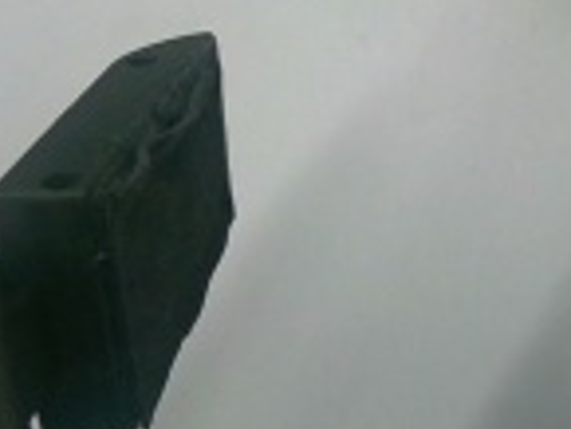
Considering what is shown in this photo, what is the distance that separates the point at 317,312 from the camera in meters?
0.158

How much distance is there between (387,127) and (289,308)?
4.2cm

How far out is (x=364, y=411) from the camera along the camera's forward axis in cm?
14.6

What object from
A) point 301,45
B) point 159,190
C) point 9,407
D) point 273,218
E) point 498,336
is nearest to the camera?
point 9,407

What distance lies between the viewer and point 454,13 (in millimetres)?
183

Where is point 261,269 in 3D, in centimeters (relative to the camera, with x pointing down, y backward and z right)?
(1.0, -16.6, -0.4)

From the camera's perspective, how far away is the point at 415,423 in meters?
0.142

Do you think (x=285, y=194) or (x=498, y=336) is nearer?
(x=498, y=336)

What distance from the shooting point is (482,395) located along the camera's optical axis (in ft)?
0.462

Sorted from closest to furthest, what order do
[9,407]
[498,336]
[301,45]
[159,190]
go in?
[9,407] < [159,190] < [498,336] < [301,45]

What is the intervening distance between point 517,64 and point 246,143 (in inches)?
2.32

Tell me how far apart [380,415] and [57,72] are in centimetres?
11.5

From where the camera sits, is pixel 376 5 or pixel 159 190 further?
pixel 376 5

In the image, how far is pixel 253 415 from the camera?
15.2 centimetres

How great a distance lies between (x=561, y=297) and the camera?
0.473 ft

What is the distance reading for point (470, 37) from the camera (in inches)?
7.02

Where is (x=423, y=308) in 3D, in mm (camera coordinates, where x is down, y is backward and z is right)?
(17, -151, 25)

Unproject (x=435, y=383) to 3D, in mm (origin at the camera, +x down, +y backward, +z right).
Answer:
(28, -144, 25)

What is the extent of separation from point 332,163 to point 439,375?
50 mm

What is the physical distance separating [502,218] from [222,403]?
5.9 centimetres

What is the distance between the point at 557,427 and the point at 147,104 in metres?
0.085

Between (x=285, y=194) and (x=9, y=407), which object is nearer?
(x=9, y=407)

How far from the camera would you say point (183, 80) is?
0.318ft
